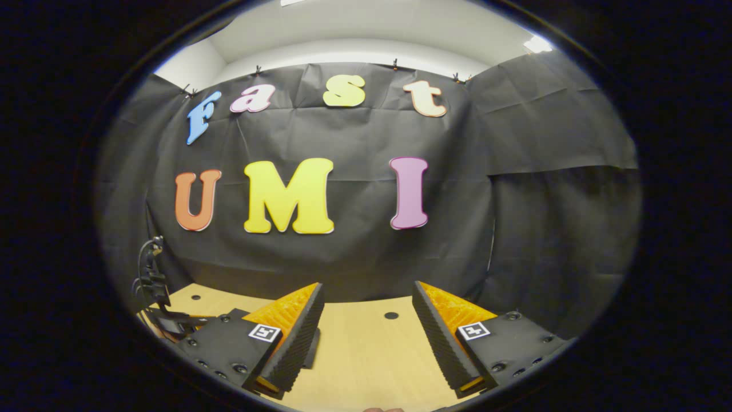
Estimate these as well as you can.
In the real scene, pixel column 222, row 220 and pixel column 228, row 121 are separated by 51.3 centimetres, point to point.
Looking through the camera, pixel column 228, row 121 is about 56.2 centimetres away.
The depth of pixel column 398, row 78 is 70.0 centimetres.
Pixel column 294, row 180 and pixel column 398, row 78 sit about 77.8 centimetres from each other.
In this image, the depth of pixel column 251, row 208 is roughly 58.9 centimetres.
